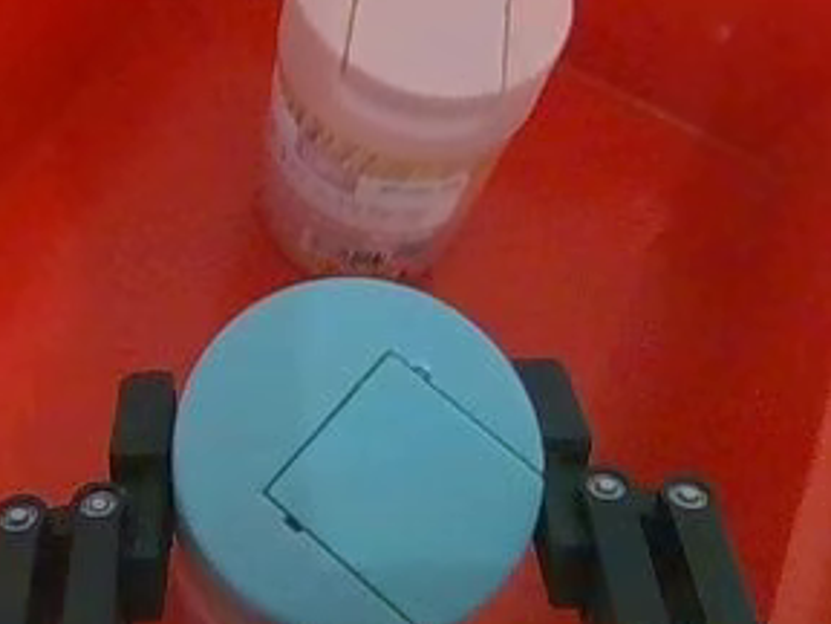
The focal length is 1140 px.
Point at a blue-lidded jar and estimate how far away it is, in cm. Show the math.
Location: (370, 512)
Edge pixels: (171, 460), (543, 460)
Span in pixels = 543 - 171 = 372 px
True span ≈ 4.7 cm
Distance from the camera = focal length * true span / span in pixels = 1140 * 4.7 / 372 = 14.4 cm
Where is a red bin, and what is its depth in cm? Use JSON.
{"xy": [728, 41], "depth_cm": 25.9}
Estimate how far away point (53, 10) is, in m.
0.236
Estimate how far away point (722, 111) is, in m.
0.274
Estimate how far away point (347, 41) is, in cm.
18.8
